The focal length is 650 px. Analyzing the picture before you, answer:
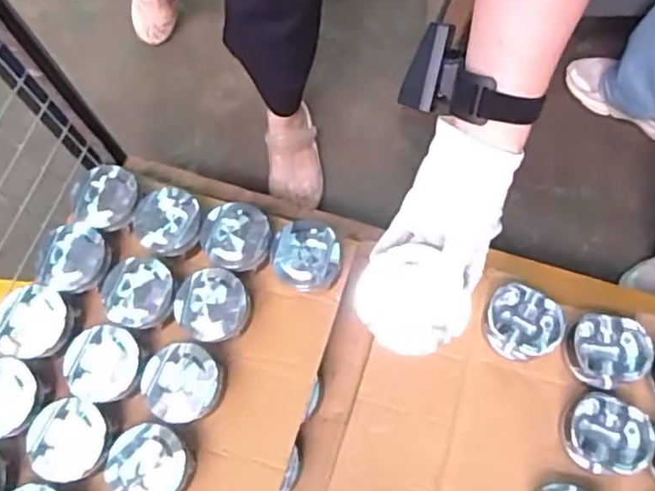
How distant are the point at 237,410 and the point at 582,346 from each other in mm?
408

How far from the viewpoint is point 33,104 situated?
0.793 metres

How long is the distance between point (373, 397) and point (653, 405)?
31.5cm

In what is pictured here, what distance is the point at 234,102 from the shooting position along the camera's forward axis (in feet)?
3.973

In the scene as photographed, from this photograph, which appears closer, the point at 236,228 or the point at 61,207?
the point at 236,228

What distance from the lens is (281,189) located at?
1105 mm

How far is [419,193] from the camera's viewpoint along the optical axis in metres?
0.530

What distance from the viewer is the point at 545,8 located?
39.7 centimetres

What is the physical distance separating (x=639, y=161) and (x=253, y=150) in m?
0.700

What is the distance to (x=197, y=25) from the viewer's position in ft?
4.039

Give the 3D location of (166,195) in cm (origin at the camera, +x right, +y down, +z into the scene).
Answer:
(-20.7, -6.7, 83.4)

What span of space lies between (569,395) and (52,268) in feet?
2.047

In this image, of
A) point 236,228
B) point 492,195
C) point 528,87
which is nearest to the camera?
point 528,87

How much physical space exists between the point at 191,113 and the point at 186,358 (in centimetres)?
59.4

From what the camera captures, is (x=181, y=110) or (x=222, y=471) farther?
(x=181, y=110)

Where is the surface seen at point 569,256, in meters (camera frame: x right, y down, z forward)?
(0.411, 0.014, 1.095)

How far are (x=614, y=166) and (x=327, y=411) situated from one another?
27.55 inches

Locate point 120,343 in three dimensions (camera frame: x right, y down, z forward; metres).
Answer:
(-0.239, 0.110, 0.770)

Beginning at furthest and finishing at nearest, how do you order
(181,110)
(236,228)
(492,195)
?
(181,110), (236,228), (492,195)

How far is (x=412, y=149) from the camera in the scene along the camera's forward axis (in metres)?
1.108

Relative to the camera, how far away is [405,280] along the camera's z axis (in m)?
0.523

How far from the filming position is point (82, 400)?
74.3cm
